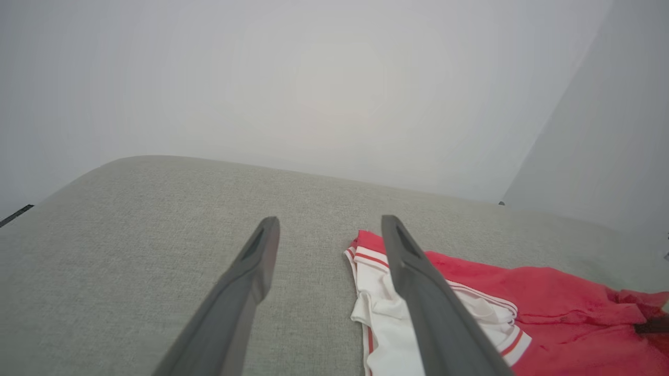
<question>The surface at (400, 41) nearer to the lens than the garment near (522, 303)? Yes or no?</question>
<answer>No.</answer>
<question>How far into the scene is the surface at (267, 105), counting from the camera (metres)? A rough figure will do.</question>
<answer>0.60 metres.</answer>
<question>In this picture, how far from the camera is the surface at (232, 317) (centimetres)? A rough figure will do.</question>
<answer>7 centimetres.</answer>
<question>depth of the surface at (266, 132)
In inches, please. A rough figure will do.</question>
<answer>25 inches.</answer>
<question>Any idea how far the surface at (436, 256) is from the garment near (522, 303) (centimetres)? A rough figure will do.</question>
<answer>10 centimetres.</answer>
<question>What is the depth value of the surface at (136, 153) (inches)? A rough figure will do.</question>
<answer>25 inches.</answer>
